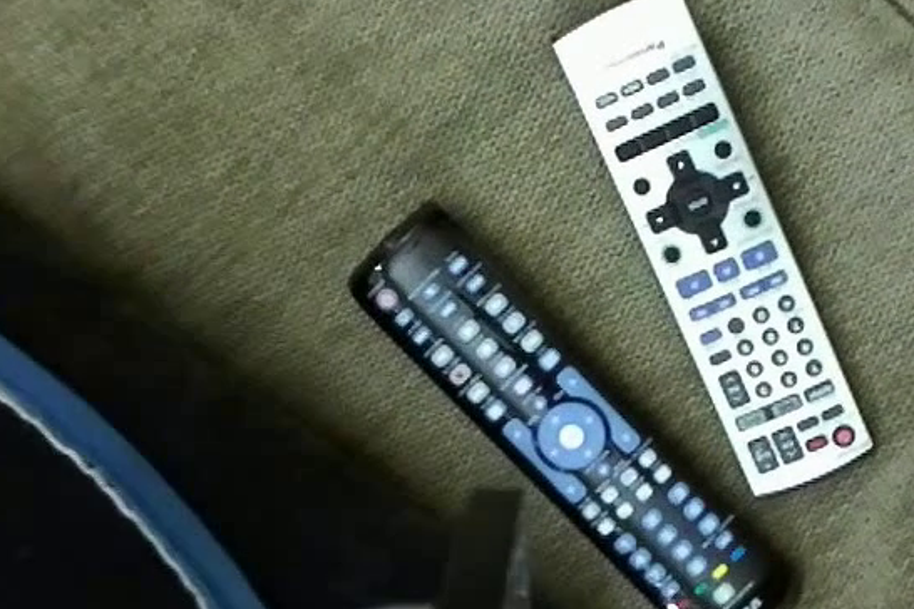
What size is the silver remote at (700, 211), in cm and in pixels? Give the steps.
Real size: about 19.0 cm
Edges: (613, 9), (816, 477)
Size in pixels = sqrt((816 - 613)^2 + (477 - 9)^2) = 510 px
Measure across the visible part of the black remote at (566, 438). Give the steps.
Real size: about 4.3 cm
Edges: (528, 476), (609, 397)
Size in pixels = sqrt((609 - 528)^2 + (476 - 397)^2) = 113 px
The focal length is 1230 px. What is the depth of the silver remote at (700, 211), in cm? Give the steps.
Distance from the camera = focal length * real size / size in pixels = 1230 * 19.0 / 510 = 45.8 cm
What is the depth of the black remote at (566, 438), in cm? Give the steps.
Distance from the camera = focal length * real size / size in pixels = 1230 * 4.3 / 113 = 46.8 cm
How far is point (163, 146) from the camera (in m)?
0.477
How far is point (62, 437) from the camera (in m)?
0.364
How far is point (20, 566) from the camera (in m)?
0.336
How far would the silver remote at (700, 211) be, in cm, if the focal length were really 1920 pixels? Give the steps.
Distance from the camera = focal length * real size / size in pixels = 1920 * 19.0 / 510 = 71.5 cm
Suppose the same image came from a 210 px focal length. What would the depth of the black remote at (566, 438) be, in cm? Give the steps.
Distance from the camera = focal length * real size / size in pixels = 210 * 4.3 / 113 = 8.0 cm
